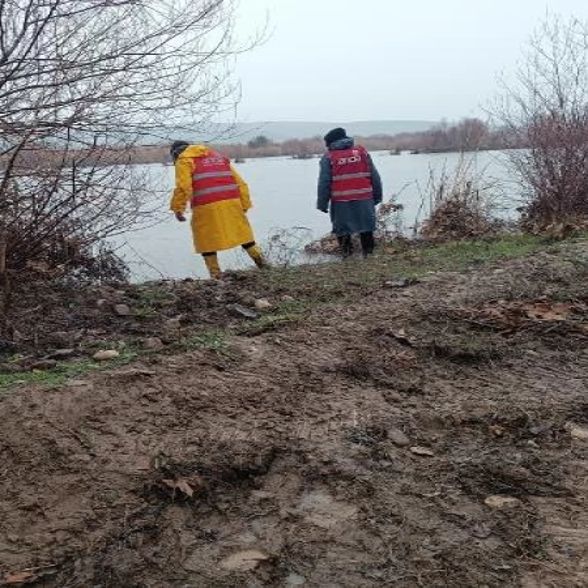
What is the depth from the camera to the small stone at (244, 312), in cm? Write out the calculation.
Opposite edges: (227, 305), (257, 318)
Actual size parallel to the image plane ≈ 20.1 cm
Size in pixels = √((257 - 227)² + (318 - 305)²) = 33 px
Focal length ≈ 740 px
Distance from the camera = focal length · actual size / size in pixels = 740 · 20.1 / 33 = 450.7 cm
